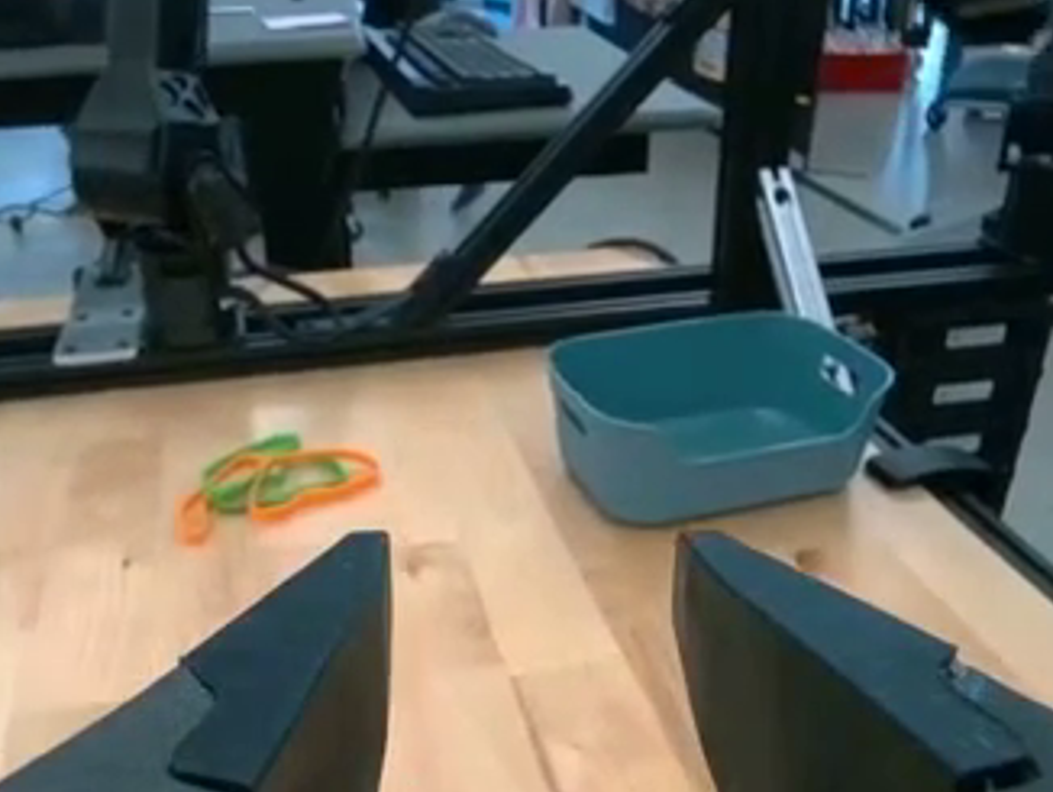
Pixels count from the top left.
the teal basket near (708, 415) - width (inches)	6.3
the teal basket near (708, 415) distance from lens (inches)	22.6
